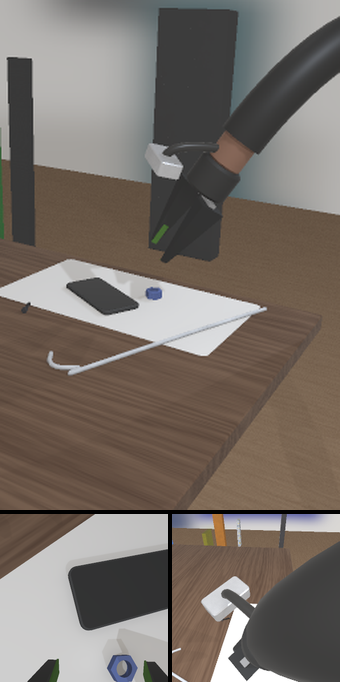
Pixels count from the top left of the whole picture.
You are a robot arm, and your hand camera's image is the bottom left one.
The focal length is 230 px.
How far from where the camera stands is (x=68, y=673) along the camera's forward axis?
23.9cm

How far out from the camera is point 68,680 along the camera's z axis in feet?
0.78

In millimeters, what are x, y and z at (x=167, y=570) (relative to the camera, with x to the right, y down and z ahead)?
(102, -33, 273)

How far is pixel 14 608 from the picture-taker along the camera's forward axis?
0.24 m

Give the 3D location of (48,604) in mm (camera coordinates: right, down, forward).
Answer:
(-37, 7, 246)

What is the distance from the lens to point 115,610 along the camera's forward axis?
9.90 inches

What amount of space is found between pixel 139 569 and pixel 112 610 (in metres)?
0.06

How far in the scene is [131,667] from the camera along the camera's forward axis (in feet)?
0.79

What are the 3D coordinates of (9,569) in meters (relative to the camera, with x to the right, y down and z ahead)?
(-0.077, -0.030, 0.245)

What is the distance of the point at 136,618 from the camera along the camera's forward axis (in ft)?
0.86

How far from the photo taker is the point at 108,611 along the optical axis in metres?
0.25

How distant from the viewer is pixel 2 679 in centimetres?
22.7

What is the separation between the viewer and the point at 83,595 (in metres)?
0.25
